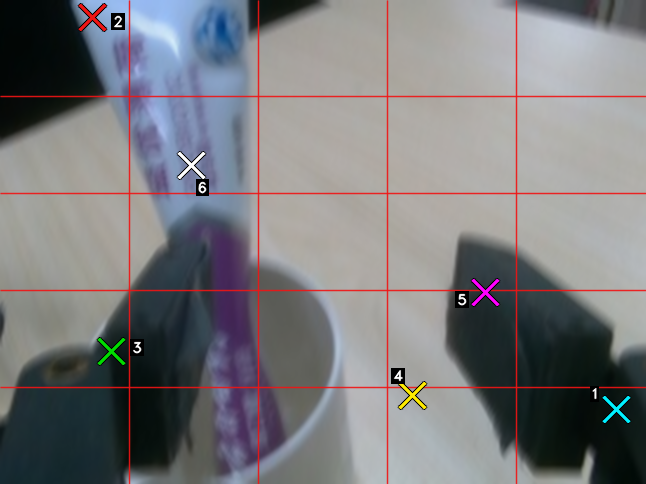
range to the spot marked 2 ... 12cm
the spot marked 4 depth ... 24cm
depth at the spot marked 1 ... 7cm
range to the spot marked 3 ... 7cm
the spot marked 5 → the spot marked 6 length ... 8cm
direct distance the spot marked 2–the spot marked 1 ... 13cm
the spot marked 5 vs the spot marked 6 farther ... the spot marked 6
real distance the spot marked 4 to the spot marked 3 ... 19cm
